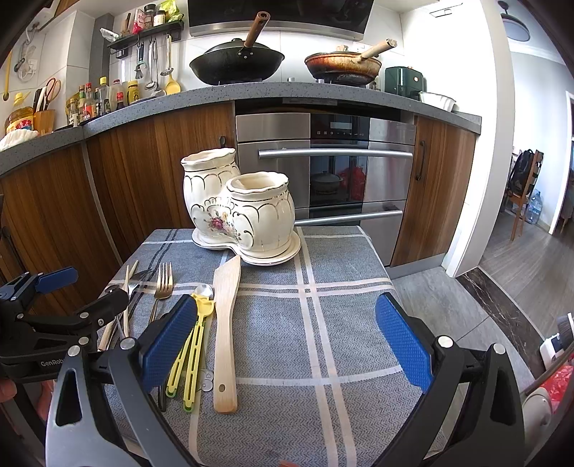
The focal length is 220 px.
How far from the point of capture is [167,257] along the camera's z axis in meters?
0.33

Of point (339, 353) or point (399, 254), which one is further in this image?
point (399, 254)

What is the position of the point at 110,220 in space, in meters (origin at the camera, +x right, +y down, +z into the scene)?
(-0.564, -0.043, 0.542)

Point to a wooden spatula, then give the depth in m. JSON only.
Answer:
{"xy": [226, 323], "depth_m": 0.212}

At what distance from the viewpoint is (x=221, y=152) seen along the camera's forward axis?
320mm

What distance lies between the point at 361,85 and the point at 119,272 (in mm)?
989

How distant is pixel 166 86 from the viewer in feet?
2.57

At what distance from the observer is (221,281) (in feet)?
0.90

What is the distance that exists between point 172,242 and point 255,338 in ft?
0.85

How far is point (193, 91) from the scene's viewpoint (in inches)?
16.49

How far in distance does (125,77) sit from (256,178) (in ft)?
3.68

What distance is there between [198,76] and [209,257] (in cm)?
72.3

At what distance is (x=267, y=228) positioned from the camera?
0.27 metres

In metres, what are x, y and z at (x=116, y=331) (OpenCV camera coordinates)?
(-0.212, 0.121, 0.194)

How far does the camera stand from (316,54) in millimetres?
628

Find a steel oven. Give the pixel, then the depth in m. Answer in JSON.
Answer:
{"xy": [334, 172], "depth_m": 0.638}

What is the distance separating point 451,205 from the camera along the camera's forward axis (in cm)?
81.6

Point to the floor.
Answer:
(505,285)

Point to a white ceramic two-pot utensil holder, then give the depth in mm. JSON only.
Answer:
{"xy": [244, 208], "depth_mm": 258}

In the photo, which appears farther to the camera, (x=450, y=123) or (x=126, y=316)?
(x=450, y=123)

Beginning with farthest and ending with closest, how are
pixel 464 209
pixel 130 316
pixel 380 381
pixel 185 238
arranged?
pixel 464 209 > pixel 185 238 > pixel 130 316 > pixel 380 381
